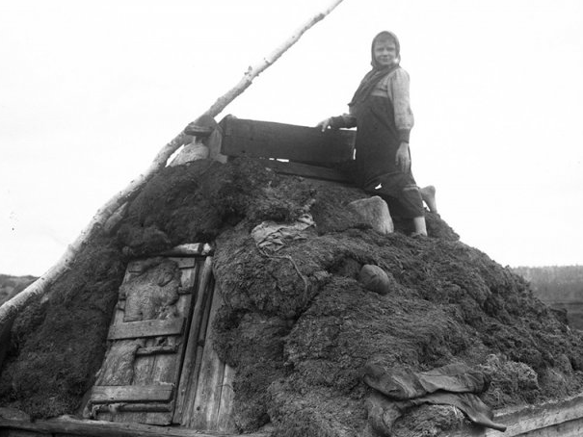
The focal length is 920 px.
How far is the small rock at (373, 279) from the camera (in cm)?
785.2
